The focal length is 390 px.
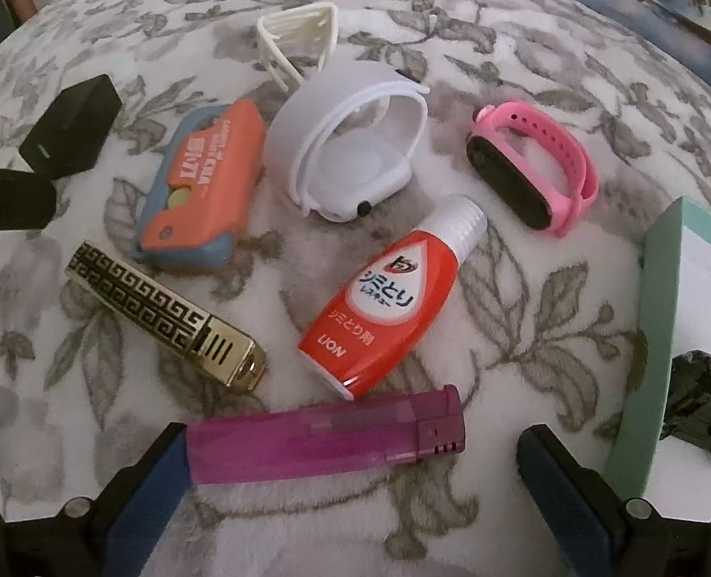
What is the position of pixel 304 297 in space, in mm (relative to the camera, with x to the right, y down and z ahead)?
(-17, 3, 126)

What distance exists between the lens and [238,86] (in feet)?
0.569

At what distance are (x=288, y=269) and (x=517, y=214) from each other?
0.289 feet

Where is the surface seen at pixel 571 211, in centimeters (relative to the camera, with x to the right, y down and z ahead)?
(7.8, -2.9, 12.2)

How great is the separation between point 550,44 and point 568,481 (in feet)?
0.841

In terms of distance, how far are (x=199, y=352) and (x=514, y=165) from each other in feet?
0.399

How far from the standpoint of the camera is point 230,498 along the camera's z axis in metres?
0.100

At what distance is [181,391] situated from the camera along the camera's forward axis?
0.371 ft

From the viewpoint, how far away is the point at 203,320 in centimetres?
10.3

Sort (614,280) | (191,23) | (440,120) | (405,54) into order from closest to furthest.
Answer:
(614,280) < (440,120) < (405,54) < (191,23)

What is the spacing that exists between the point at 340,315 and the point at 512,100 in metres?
0.126

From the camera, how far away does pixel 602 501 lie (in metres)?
0.063

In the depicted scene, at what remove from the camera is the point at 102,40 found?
220 mm

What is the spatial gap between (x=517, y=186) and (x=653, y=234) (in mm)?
66

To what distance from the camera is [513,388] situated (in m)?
0.113

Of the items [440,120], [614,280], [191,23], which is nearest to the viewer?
[614,280]

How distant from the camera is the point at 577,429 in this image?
0.348 ft

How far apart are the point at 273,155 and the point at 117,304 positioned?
6.9cm

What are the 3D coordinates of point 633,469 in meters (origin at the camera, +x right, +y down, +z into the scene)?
(0.080, 0.050, 0.080)

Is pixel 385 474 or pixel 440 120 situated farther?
pixel 440 120

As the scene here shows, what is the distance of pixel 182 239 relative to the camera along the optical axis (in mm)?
113

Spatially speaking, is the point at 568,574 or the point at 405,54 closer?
the point at 568,574

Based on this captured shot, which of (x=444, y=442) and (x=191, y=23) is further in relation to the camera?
(x=191, y=23)
